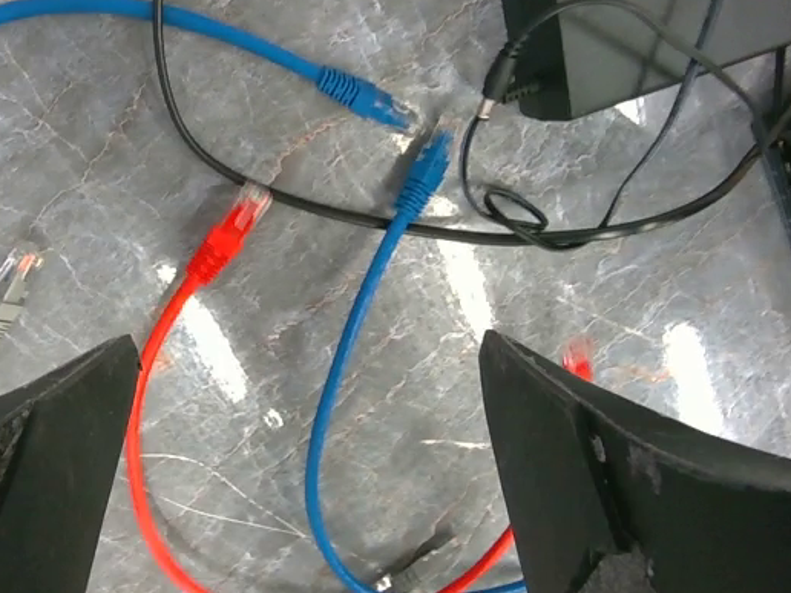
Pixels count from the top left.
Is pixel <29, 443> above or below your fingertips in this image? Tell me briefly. Pixel <29, 443> appears below the fingertips in the image.
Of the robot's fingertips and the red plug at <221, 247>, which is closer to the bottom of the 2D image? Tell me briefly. The robot's fingertips are nearer the bottom of the 2D image than the red plug at <221, 247>.
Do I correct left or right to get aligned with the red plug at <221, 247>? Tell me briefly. The red plug at <221, 247>? left.
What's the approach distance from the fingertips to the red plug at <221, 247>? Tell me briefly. Looks like 74mm.
